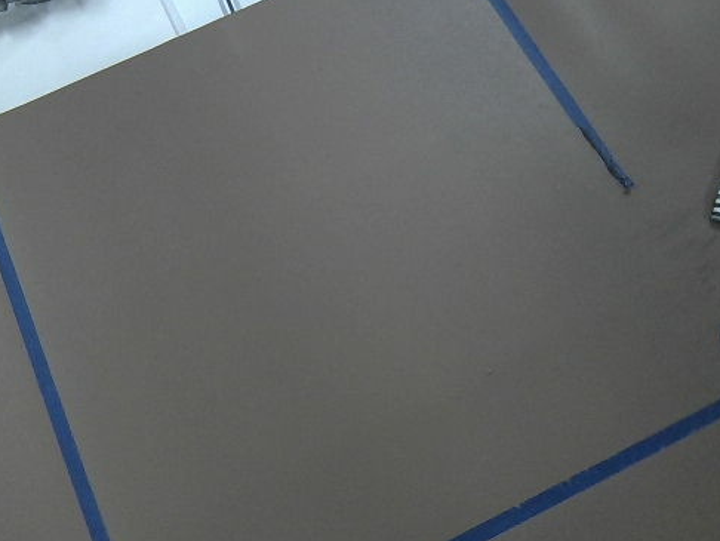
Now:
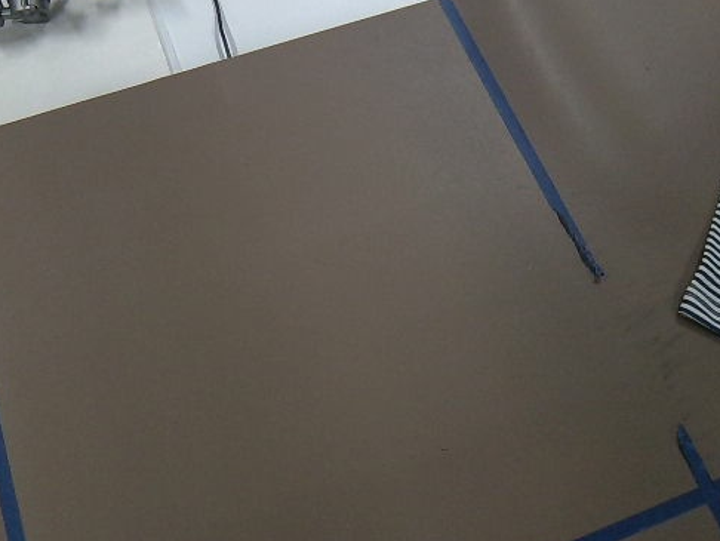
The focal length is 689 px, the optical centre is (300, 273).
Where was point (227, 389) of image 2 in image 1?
[270, 337]
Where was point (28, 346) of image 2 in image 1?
[74, 316]
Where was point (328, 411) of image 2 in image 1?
[371, 348]
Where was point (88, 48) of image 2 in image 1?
[92, 21]
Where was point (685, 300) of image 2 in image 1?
[717, 203]
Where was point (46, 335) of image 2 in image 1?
[90, 304]
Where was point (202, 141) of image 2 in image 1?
[217, 98]
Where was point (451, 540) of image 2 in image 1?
[504, 459]
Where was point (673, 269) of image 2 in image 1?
[702, 172]
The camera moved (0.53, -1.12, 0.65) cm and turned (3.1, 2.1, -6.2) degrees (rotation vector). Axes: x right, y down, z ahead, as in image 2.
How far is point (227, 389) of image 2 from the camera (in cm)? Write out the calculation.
Match in image 1: (270, 337)
Lens distortion: small
Without the rotation = (270, 337) rotated by (-3.1, -2.1, 6.2) degrees = (236, 370)
Parallax in y = 370 − 389 = -19 px
Pixels from centre = 370 − 273 = 97 px
Depth = (focal length × move down − pixels from centre × move ahead) / parallax = (689 × (-1.12) − 97 × 0.65) / (-19) = (-771.68 − 63.05) / (-19) = -834.73 / (-19) = 43.9 cm
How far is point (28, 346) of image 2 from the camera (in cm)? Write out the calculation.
Match in image 1: (74, 316)
Lens distortion: small
Without the rotation = (74, 316) rotated by (-3.1, -2.1, 6.2) degrees = (39, 328)
Parallax in y = 328 − 346 = -18 px
Pixels from centre = 328 − 273 = 55 px
Depth = (focal length × move down − pixels from centre × move ahead) / parallax = (689 × (-1.12) − 55 × 0.65) / (-18) = (-771.68 − 35.75) / (-18) = -807.43 / (-18) = 44.9 cm
